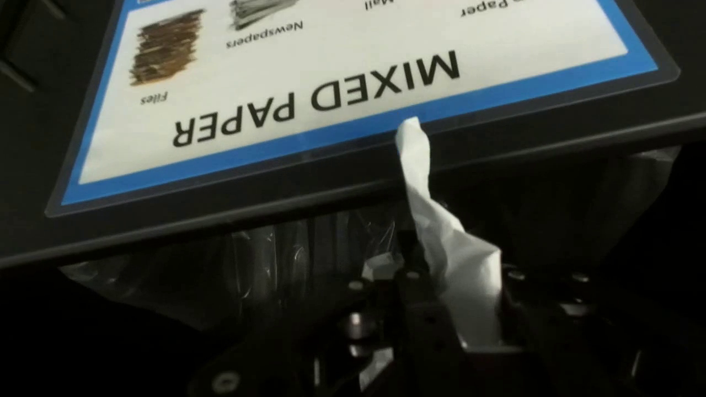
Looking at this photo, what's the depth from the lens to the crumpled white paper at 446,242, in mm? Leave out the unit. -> 135
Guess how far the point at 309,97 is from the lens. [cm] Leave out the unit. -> 19.9
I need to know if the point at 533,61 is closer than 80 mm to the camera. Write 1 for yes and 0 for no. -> 0
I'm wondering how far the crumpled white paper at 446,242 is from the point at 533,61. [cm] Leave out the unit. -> 9.7
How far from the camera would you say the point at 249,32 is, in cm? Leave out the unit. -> 23.5
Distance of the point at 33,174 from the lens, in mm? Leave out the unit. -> 223
